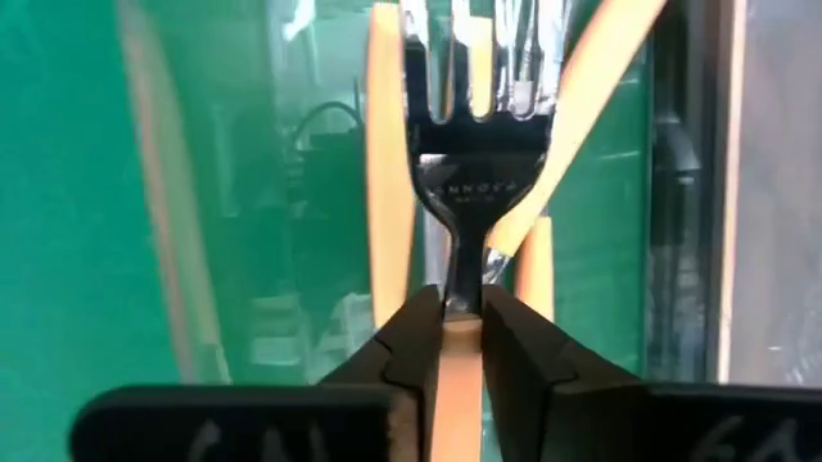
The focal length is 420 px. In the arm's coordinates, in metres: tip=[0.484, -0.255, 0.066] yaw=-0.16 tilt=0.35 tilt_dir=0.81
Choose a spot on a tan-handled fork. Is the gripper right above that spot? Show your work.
Tan-handled fork: pixel (478, 180)
Going straight down, the gripper lands at: (455, 304)
Error right in the image ≈ 0.001 m
Error up in the image ≈ 0.032 m
Image right, in the arm's axes = (cos(yaw), sin(yaw)) = (cos(-0.16), sin(-0.16)) = (0.987, -0.159)
Image up, in the arm's axes = (-sin(yaw), cos(yaw)) = (0.159, 0.987)
Move = error right * image right + error up * image up = 0.001 * (0.987, -0.159) + 0.032 * (0.159, 0.987) = (0.006, 0.031) m
Goal = tip + move = (0.484, -0.255) + (0.006, 0.031) = (0.490, -0.224) m
Length of the move = sqrt(0.006^2 + 0.031^2) = 0.032 m
Lined up (within 0.02 m)? 0.032 >= 0.02, so no
